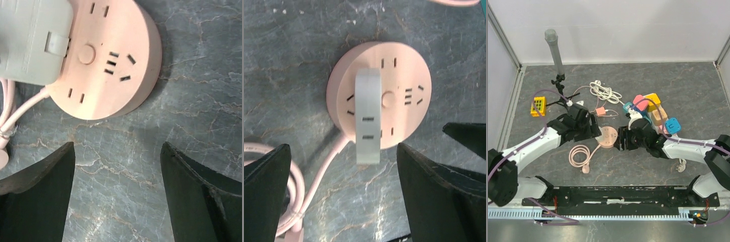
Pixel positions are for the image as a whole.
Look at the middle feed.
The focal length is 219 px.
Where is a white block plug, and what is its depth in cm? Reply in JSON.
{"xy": [367, 116], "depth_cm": 13.8}
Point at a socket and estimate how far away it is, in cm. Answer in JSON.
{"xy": [396, 66], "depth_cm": 19.1}
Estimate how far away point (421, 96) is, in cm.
21.3
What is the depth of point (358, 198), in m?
0.266
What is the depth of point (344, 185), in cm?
25.1
